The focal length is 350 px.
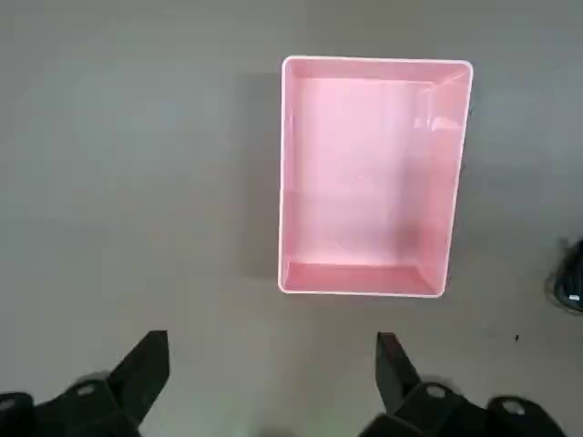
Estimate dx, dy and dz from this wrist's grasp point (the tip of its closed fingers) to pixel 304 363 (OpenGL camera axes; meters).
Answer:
(0.030, -0.211, -0.501)

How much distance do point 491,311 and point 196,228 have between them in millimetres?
538

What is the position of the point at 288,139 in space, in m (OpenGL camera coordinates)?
(-0.007, 0.124, -0.523)

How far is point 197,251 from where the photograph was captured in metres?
0.611

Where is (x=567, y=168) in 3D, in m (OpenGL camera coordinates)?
(0.440, 0.088, -0.561)

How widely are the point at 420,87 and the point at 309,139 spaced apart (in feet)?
0.611

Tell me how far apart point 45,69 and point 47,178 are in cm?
17.2

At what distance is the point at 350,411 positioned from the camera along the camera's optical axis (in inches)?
26.73

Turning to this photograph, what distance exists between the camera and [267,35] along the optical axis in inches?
20.71

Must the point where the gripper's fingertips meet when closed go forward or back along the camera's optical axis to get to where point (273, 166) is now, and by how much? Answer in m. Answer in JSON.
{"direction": "forward", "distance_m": 0.416}

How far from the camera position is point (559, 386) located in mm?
653

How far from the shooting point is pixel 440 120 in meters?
0.526

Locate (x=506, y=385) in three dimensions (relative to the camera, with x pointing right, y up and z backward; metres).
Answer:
(0.401, -0.304, -0.656)

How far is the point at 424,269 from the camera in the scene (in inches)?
22.75

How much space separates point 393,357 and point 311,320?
53.6 centimetres

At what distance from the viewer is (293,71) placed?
49.2 centimetres

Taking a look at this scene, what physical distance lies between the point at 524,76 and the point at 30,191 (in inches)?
32.08

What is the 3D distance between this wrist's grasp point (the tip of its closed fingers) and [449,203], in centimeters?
42.5

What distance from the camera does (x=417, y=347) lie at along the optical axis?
643 millimetres

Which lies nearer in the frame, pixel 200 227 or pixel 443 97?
pixel 443 97

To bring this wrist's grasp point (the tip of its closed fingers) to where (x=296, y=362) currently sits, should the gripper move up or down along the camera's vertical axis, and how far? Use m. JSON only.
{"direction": "down", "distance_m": 0.209}

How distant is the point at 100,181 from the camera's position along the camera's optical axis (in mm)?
585

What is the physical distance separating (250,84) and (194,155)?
0.468 ft

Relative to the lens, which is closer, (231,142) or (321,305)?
(231,142)
